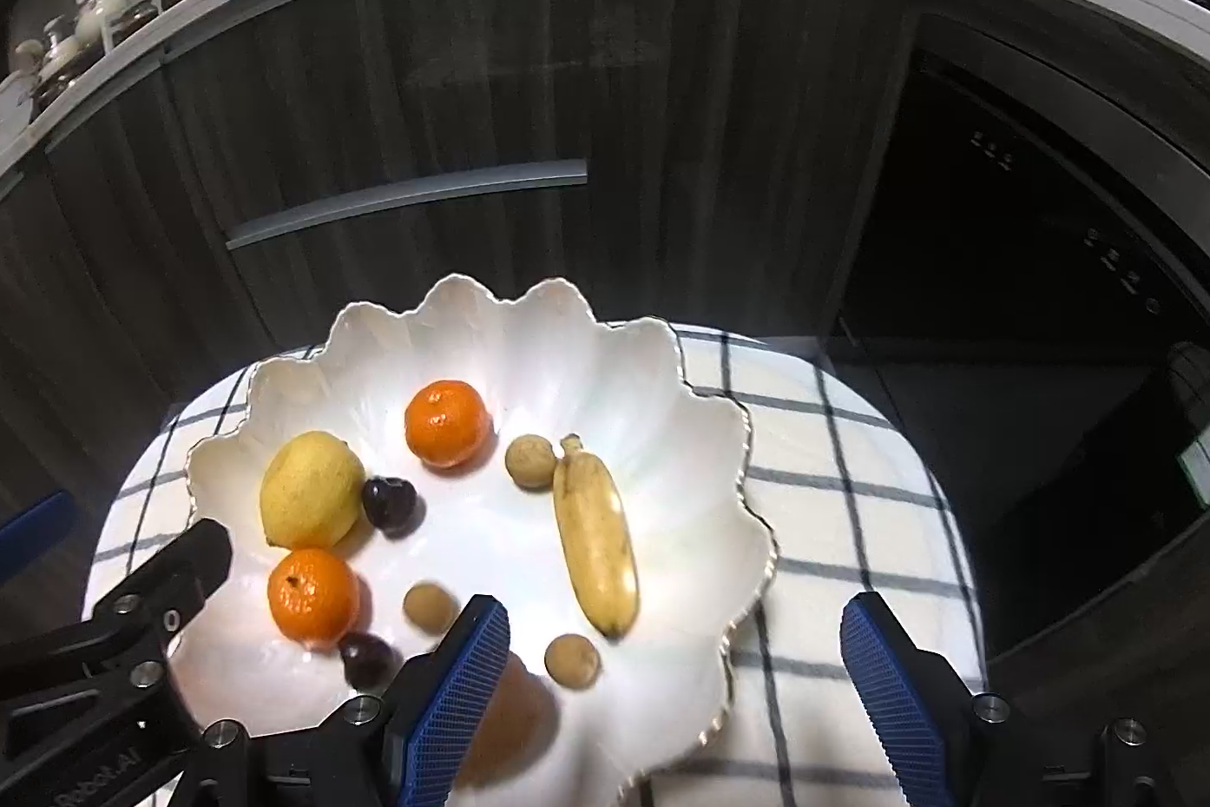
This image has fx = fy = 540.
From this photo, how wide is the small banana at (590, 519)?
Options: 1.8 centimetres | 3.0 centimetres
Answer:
3.0 centimetres
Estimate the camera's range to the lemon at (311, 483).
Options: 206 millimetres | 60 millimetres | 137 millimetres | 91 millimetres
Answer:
206 millimetres
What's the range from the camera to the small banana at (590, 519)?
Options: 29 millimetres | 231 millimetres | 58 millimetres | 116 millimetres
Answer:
231 millimetres
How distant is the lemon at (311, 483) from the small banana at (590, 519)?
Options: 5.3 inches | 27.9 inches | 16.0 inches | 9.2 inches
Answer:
5.3 inches
